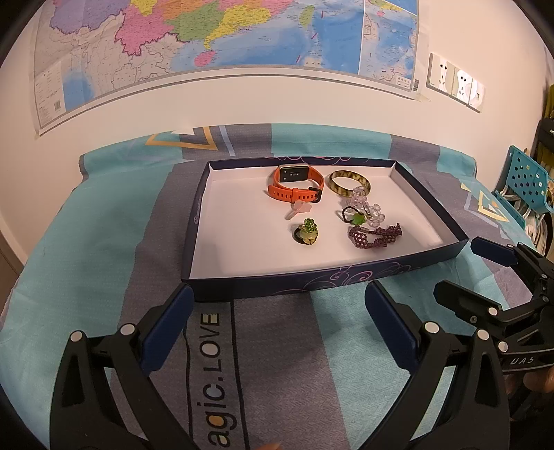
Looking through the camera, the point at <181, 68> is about 26.7 centimetres away.
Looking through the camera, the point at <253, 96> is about 32.6 centimetres away.
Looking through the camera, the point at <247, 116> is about 34.9 centimetres away.
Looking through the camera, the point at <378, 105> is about 34.9 centimetres away.
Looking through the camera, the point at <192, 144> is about 34.9 centimetres away.
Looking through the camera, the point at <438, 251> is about 16.9 centimetres away.
